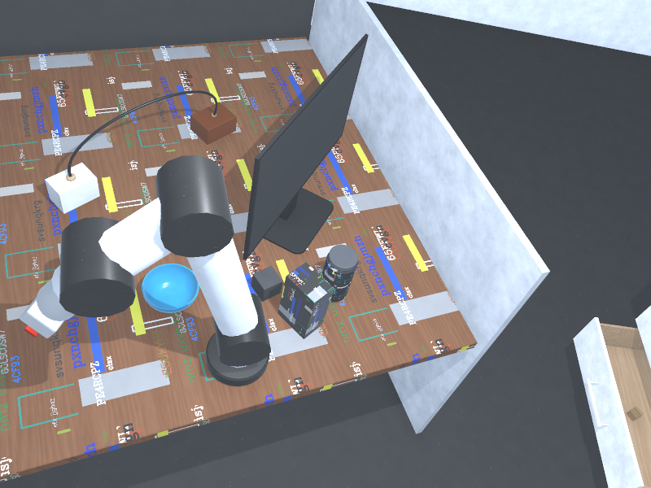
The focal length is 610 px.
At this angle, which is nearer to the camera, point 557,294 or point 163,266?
point 163,266

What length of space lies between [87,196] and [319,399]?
994 millimetres

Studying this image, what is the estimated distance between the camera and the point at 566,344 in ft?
7.780

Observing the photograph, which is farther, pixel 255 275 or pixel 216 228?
pixel 255 275

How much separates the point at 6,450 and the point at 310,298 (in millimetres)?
675

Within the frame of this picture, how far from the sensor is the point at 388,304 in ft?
5.168

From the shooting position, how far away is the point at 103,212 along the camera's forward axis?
1595 millimetres

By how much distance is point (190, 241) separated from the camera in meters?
0.934

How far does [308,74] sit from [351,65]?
63.6cm

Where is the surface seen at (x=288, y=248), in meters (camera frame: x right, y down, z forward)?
(-0.098, 0.012, 1.617)

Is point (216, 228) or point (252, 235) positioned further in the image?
point (252, 235)

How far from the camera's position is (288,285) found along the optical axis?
1389 mm

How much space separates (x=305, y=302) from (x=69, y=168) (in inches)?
27.45

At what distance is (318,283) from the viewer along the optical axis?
1376mm

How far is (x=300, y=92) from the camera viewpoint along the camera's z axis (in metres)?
2.040

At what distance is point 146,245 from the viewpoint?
36.50 inches

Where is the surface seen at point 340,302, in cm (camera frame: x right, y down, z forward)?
(3.8, 15.0, 155.2)

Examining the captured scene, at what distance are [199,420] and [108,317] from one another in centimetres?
32.9

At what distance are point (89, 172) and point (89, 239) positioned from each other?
0.707m

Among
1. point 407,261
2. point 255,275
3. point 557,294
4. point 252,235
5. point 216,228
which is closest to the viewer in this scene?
point 216,228

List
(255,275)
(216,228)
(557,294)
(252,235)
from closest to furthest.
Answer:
1. (216,228)
2. (252,235)
3. (255,275)
4. (557,294)

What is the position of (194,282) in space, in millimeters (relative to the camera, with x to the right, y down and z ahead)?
(-317, 93, 1476)

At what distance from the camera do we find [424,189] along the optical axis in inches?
67.08
